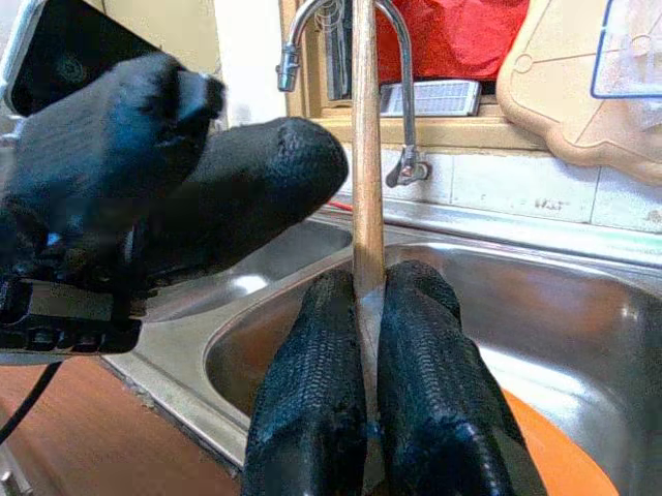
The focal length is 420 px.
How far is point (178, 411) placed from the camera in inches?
11.31

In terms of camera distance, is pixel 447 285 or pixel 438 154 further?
pixel 438 154

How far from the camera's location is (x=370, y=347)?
0.264 ft

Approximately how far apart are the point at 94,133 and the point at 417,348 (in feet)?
0.202

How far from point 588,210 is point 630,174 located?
0.204ft

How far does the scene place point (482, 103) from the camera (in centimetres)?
62.7

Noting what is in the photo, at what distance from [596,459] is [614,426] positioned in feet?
0.139

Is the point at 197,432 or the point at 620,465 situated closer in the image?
the point at 197,432

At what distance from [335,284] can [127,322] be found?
73 millimetres

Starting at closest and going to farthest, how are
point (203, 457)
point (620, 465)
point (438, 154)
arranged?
point (203, 457) → point (620, 465) → point (438, 154)

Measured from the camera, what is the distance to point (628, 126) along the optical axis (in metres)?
0.457

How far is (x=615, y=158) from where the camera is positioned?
472 mm

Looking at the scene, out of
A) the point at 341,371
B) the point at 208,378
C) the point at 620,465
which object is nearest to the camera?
the point at 341,371

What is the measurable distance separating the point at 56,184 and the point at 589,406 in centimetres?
53.0

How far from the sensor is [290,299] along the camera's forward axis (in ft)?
1.565

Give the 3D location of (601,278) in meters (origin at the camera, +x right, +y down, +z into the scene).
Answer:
(0.291, 0.036, 0.440)

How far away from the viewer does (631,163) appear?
18.30 inches

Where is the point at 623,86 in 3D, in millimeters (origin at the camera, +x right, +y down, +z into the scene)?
(302, -163, 424)

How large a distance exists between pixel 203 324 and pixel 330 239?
31.5 centimetres

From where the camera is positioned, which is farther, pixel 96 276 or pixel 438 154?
pixel 438 154

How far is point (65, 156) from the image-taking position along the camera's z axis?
0.069m

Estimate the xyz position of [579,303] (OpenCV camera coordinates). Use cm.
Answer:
(27.6, 6.5, 45.4)

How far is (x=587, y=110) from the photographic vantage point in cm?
48.2
